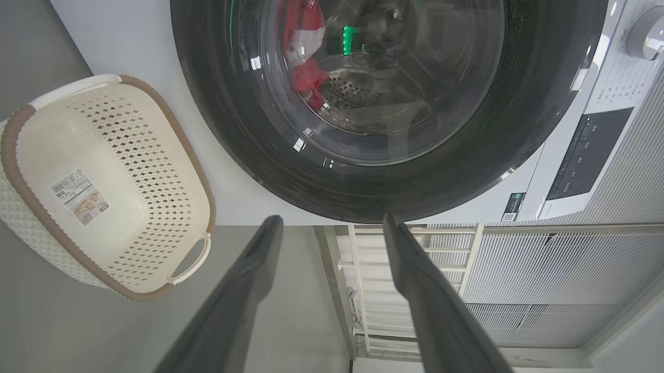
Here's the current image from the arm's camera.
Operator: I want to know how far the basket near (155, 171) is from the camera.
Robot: 48.0cm
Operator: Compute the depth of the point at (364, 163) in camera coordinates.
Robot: 42.0cm
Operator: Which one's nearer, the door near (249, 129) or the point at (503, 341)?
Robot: the door near (249, 129)
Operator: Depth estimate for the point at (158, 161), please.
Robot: 46.7cm
